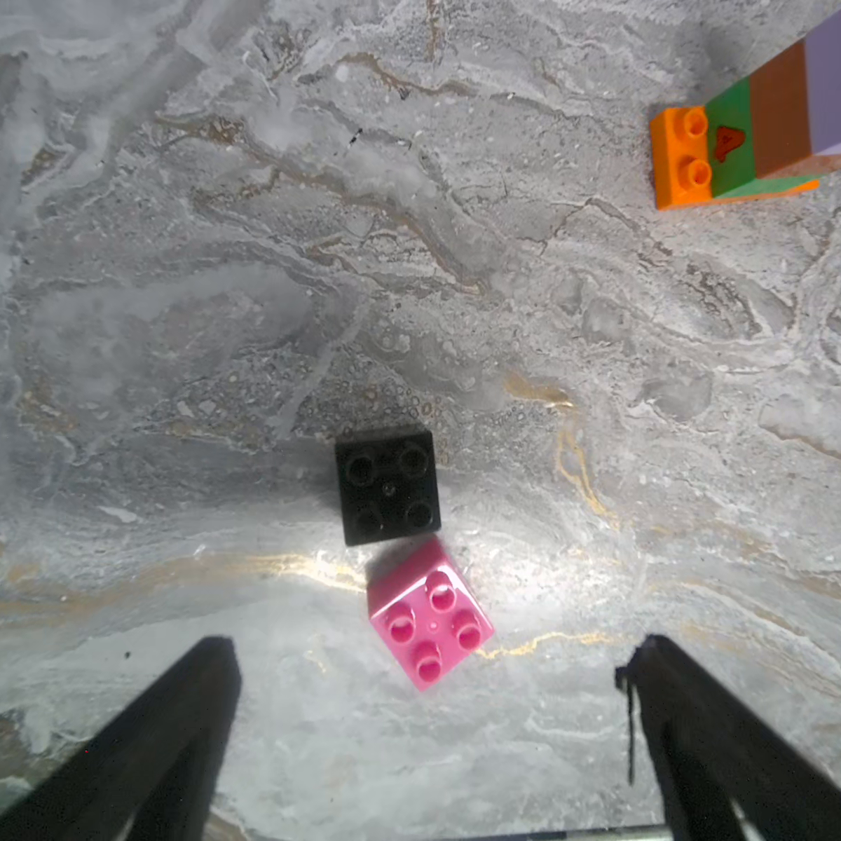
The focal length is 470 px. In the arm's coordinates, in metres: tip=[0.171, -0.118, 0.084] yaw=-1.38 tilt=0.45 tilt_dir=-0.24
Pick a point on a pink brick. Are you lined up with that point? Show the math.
Pink brick: at (430, 615)
Going straight down, the gripper lands at: (401, 550)
Offset right in the picture: about 0.010 m
Offset up in the picture: about -0.022 m
Picture right, in the arm's axes = (cos(yaw), sin(yaw)) = (cos(-1.38), sin(-1.38)) = (0.190, -0.982)
Picture up, in the arm's axes = (-sin(yaw), cos(yaw)) = (0.982, 0.190)
Move = offset right * picture right + offset up * picture up = 0.010 * (0.190, -0.982) + (-0.022) * (0.982, 0.190) = (-0.020, -0.014) m
New position = tip + move = (0.171, -0.118) + (-0.020, -0.014) = (0.151, -0.132) m
Distance to move = sqrt((-0.020)^2 + (-0.014)^2) = 0.024 m
Lined up (within 0.02 m)? 0.024 >= 0.02, so no
